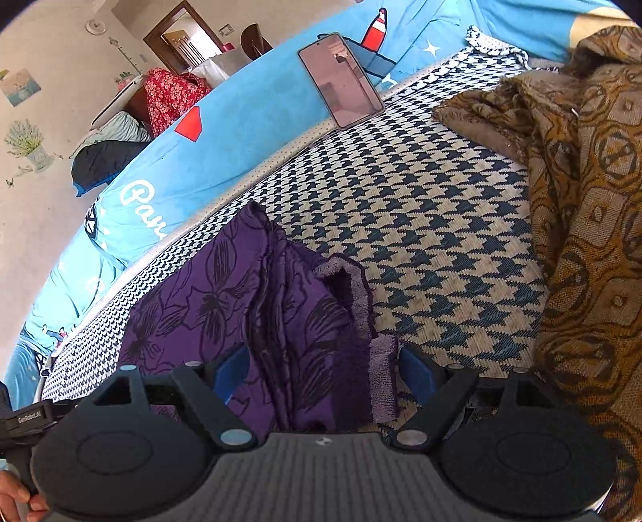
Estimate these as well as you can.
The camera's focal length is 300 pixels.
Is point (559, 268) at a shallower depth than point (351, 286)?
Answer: Yes.
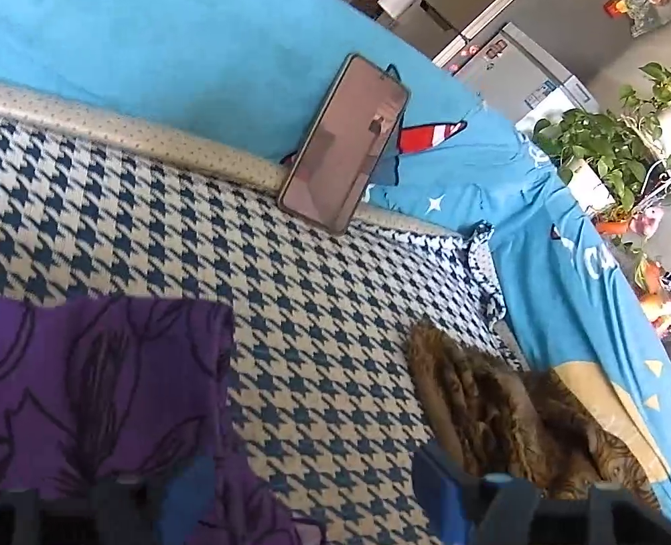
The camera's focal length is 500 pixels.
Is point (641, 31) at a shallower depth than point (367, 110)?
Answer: No.
